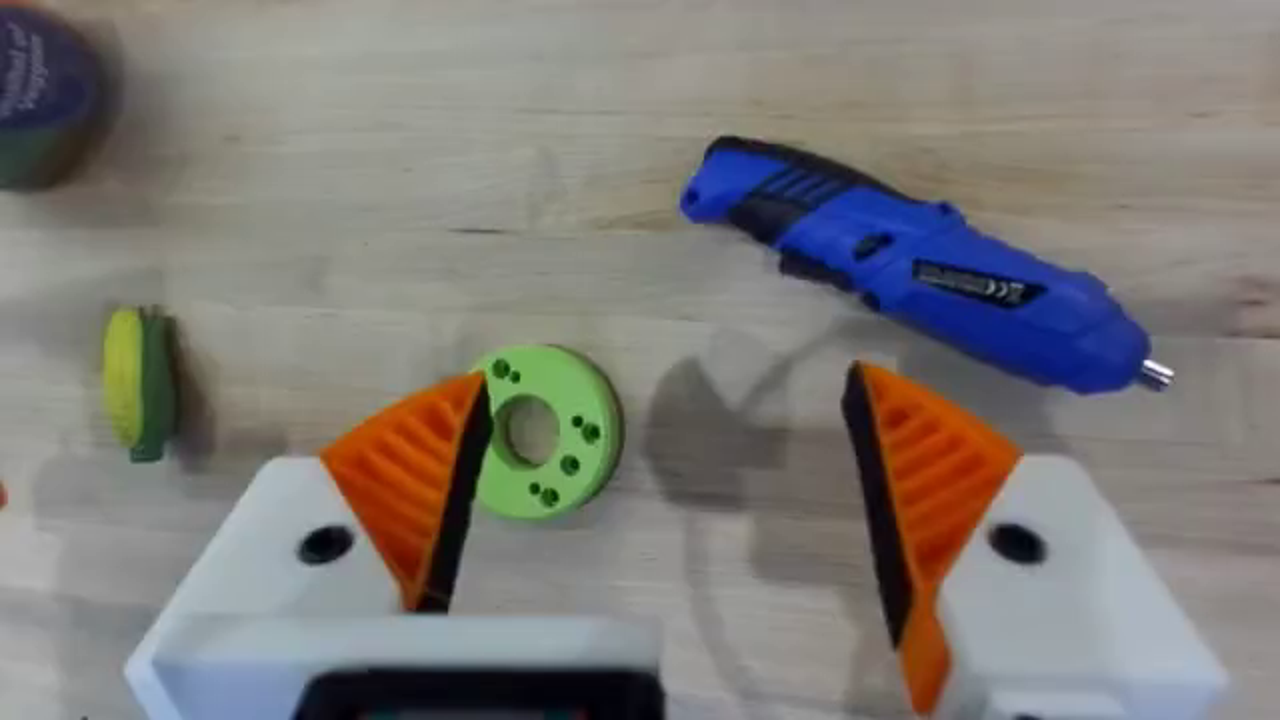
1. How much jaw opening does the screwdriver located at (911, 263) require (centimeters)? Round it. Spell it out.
five centimetres
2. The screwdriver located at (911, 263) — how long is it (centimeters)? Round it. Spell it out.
twenty-two centimetres
